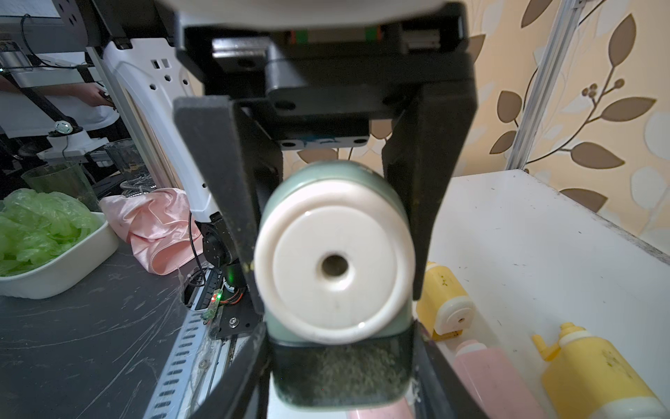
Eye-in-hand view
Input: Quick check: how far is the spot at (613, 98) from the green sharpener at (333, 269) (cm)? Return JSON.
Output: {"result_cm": 72.1}
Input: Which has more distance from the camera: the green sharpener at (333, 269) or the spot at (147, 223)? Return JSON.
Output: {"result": "spot at (147, 223)"}
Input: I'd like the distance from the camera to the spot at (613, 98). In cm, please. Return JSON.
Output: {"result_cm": 47.5}
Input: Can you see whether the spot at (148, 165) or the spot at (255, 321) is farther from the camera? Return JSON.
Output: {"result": "spot at (148, 165)"}
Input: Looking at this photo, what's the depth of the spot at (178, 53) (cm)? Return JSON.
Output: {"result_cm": 7.1}
